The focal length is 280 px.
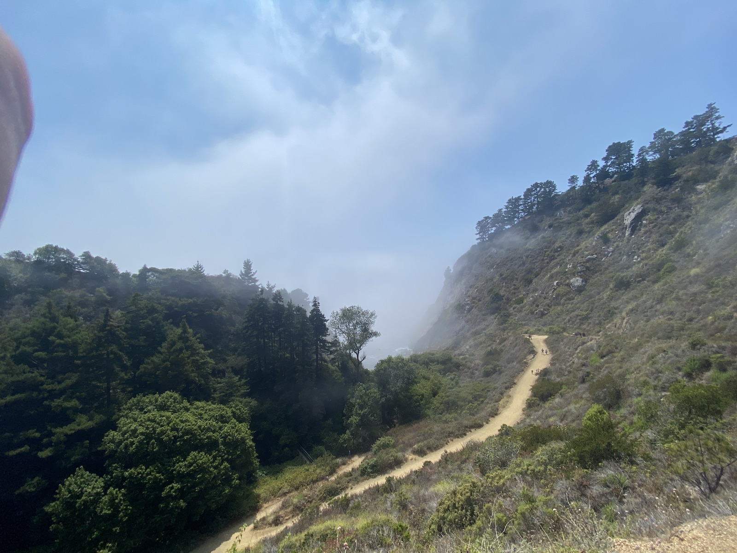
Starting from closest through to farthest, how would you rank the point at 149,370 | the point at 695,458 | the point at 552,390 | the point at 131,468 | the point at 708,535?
1. the point at 708,535
2. the point at 695,458
3. the point at 131,468
4. the point at 552,390
5. the point at 149,370

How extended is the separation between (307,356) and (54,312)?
21678 millimetres

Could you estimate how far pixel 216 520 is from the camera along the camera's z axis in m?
15.5

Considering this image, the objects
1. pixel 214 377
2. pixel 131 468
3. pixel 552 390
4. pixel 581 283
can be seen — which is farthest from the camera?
pixel 581 283

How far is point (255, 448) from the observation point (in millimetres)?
22078

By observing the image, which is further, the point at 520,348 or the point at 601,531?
the point at 520,348

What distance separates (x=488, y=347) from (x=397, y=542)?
113 feet

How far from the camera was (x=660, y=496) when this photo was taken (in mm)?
5137

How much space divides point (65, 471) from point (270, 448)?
40.9 ft

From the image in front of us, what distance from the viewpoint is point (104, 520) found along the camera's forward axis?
1315cm

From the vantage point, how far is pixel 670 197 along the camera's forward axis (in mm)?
36719

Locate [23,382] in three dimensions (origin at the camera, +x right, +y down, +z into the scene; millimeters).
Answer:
(-21938, 6756, 18000)

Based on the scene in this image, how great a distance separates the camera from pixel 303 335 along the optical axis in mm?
31938

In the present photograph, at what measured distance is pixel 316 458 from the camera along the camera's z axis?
2189cm

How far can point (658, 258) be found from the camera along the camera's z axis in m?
29.0

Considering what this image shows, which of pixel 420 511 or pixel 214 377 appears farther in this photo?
pixel 214 377

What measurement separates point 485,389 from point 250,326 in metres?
25.2

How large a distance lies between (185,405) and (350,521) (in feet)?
51.6

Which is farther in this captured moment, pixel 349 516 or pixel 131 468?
pixel 131 468

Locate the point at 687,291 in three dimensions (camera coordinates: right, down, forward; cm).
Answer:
(2232, 108, 1977)

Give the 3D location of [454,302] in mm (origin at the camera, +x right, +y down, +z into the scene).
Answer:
(21066, 6460, 69000)

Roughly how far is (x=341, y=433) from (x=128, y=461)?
15.2 metres

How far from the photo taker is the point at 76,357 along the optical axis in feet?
69.5
